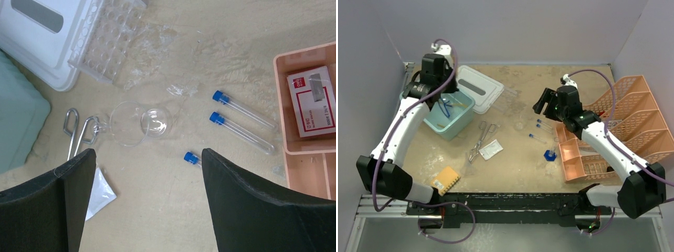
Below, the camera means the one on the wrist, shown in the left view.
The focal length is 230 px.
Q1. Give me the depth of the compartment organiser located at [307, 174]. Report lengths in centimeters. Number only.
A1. 24.6

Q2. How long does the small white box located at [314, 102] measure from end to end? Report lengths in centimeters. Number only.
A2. 6.9

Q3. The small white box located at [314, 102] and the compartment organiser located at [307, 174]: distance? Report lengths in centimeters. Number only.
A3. 7.7

